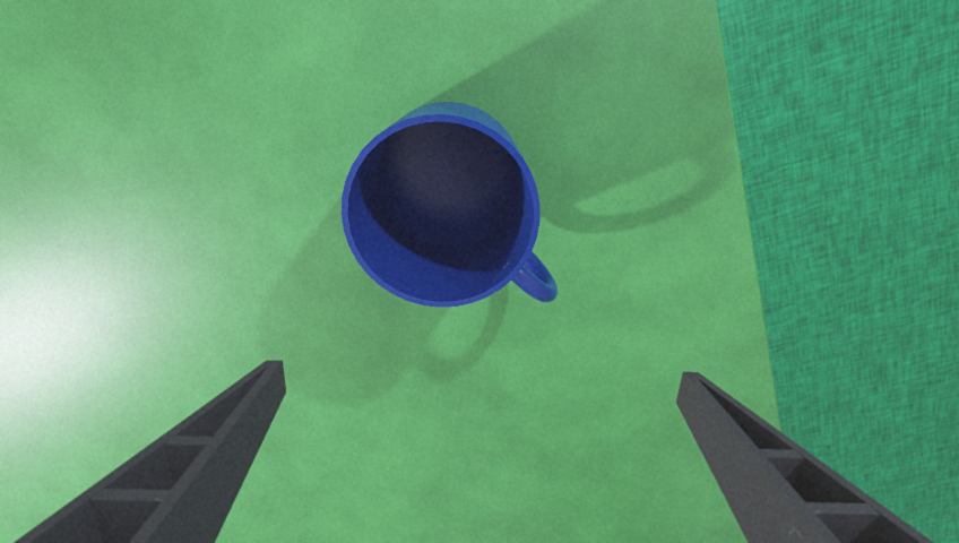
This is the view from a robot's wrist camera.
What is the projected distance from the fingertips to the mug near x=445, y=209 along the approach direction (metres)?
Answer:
Something like 0.218 m.
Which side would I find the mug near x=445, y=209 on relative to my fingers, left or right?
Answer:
The answer is left.
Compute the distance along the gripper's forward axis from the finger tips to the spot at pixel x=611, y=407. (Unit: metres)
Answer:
0.220 m.
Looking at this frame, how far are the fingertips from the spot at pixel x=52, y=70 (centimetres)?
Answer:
That's about 33.2 cm.
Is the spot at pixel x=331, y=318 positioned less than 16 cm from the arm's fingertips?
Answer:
no
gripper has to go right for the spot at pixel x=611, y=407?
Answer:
yes
